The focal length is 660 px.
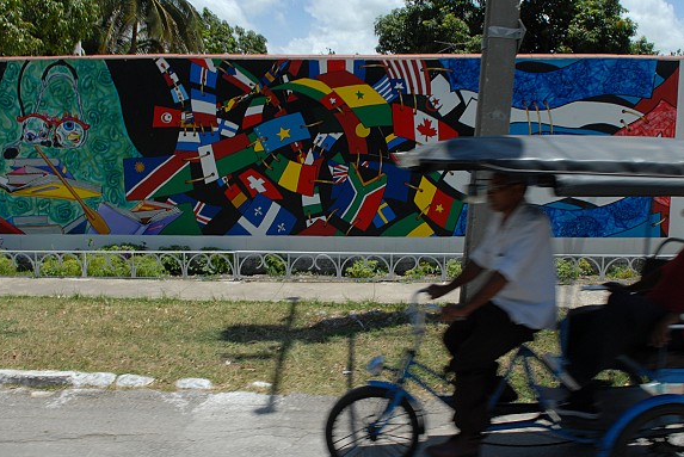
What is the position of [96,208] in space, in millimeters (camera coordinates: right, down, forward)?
(-4062, -334, 11060)

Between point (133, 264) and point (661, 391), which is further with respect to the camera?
point (133, 264)

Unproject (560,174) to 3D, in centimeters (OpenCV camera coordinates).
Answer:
(118, -29, 355)

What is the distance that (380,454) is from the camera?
3997 mm

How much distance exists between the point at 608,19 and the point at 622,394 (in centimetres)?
1691

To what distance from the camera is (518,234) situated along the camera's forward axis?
3666mm

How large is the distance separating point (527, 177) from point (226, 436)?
9.07 feet

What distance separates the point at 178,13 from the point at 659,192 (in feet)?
77.2

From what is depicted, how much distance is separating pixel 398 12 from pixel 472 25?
2542mm

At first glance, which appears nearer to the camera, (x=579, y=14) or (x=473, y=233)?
(x=473, y=233)

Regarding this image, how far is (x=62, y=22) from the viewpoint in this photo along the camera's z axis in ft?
45.6

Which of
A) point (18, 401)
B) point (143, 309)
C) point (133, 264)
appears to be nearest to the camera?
point (18, 401)

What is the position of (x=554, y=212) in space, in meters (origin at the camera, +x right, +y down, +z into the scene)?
(3.41, -0.25, 10.56)

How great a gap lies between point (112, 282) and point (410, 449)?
6838 mm

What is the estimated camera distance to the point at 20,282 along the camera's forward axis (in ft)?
31.7

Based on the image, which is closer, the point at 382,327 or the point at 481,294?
the point at 481,294

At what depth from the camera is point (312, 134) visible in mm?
10665

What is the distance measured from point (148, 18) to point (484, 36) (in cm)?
2046

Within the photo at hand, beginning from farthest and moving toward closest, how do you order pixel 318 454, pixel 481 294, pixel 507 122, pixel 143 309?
pixel 143 309, pixel 507 122, pixel 318 454, pixel 481 294

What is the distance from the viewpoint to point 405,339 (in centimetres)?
669

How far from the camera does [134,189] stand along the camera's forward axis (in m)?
11.0

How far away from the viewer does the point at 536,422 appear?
12.7 ft

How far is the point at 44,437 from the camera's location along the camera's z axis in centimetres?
474
